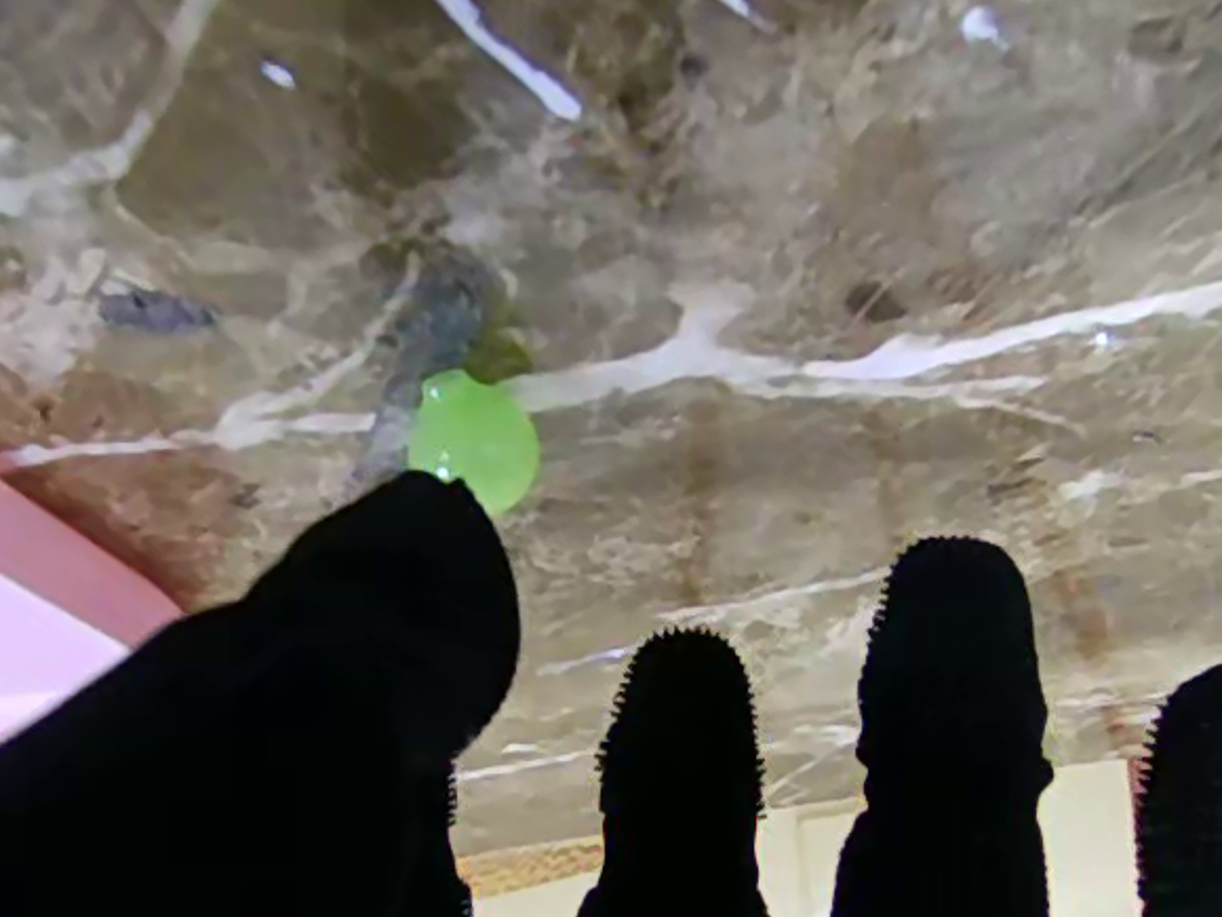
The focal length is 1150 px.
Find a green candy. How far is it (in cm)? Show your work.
Location: (470, 431)
Edges: (417, 405), (535, 474)
Apparent size = sqrt((535 - 417)^2 + (474 - 405)^2) = 137 px
Actual size ≈ 1.9 cm
Distance from the camera = focal length * actual size / apparent size = 1150 * 1.9 / 137 = 15.9 cm
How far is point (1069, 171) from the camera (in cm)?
14.0
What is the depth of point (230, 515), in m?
0.20
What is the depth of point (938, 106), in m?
0.13
